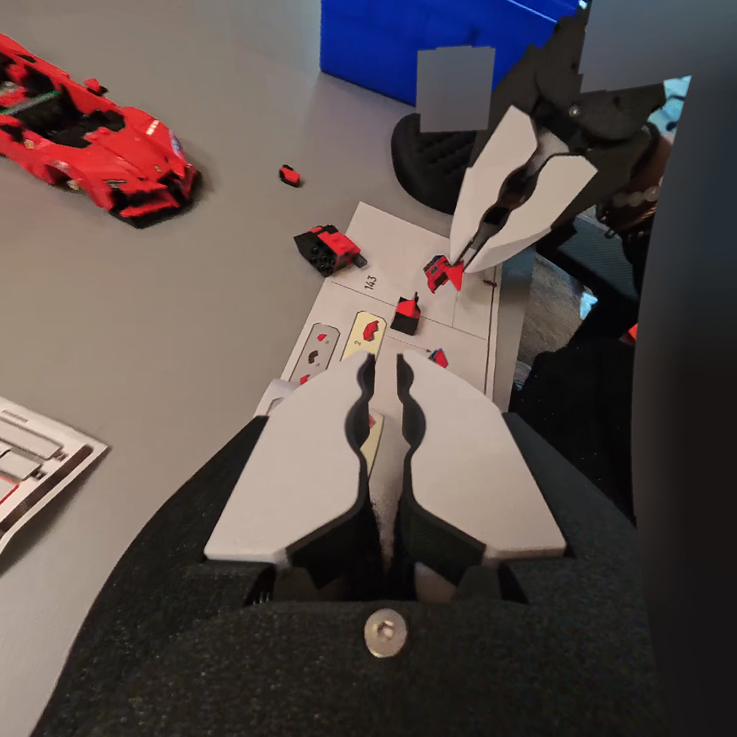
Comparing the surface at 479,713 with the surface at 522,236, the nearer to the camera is the surface at 479,713.
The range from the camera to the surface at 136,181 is 21.8 centimeters.
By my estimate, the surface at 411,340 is 23.8 centimeters from the camera.
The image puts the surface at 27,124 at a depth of 22.9 centimeters.
